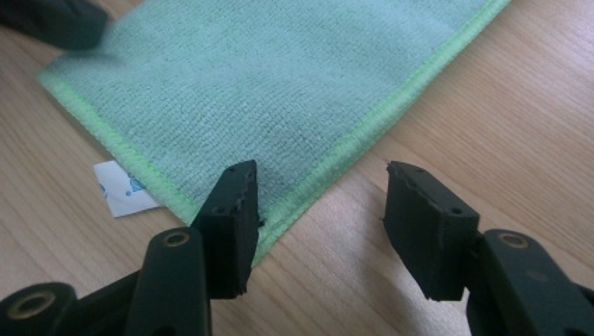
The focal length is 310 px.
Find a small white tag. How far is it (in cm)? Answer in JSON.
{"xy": [129, 199], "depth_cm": 11.3}
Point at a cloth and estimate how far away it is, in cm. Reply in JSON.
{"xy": [217, 83], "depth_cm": 11.4}
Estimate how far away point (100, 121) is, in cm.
10.8
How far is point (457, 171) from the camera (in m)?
0.12
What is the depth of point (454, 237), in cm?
6.6
